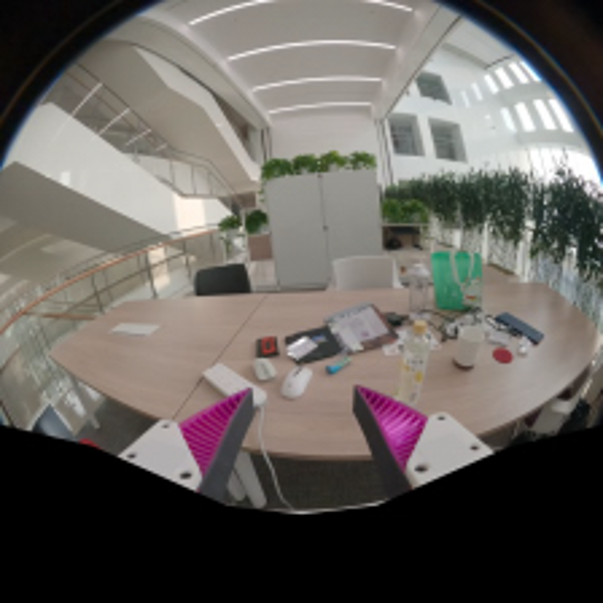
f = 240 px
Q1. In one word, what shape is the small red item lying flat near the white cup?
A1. Round

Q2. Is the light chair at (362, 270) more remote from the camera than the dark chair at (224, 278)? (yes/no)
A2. No

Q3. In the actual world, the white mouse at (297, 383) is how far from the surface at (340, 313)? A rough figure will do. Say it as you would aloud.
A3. Forty-six centimetres

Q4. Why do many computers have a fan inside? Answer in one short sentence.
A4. The fan moves air to keep the components from overheating.

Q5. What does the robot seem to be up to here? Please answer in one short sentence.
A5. It seems to be getting ready to pick up or tidy items on a cluttered table.

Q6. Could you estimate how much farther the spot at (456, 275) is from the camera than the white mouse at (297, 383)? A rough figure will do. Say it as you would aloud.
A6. Twenty-five centimetres

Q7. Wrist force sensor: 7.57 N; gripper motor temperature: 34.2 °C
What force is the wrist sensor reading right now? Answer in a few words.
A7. 7.57 N

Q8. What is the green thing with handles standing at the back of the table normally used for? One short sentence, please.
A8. It is a bag, normally used for carrying things.

